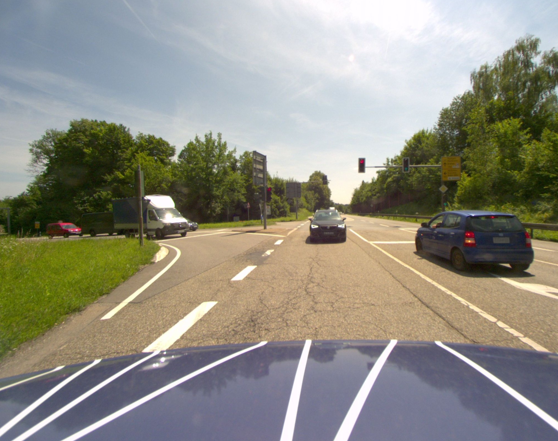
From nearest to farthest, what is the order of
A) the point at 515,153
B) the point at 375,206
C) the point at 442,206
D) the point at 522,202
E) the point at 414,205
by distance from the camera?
1. the point at 522,202
2. the point at 515,153
3. the point at 442,206
4. the point at 414,205
5. the point at 375,206

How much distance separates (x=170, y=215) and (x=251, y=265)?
14.2 meters

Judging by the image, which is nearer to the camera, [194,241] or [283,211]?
[194,241]

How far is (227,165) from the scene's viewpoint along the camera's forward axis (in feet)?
160

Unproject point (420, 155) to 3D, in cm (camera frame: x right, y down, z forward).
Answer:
(2449, -1121, 4047)

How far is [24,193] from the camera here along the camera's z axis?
222 ft

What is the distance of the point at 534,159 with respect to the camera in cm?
1545

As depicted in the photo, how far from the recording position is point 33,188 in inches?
2461

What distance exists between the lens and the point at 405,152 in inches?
1644

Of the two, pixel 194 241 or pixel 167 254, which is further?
pixel 194 241

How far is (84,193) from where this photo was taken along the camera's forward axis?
5350 centimetres

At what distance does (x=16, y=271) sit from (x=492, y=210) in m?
25.9

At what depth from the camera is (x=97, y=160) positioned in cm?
5958

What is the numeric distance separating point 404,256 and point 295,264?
3723mm

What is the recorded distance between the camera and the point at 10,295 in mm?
6299

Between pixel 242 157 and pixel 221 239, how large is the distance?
48261 millimetres

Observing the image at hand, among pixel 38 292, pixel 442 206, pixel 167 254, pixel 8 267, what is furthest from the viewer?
pixel 442 206

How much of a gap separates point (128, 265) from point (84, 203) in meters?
56.7

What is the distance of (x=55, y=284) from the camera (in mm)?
7087

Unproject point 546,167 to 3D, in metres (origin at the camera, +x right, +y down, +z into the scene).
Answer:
(18.53, -3.62, 15.19)

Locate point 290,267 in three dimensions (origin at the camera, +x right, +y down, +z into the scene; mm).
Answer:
(391, 1388, 7597)

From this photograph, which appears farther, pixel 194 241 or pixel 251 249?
pixel 194 241

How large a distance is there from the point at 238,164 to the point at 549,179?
5722 centimetres
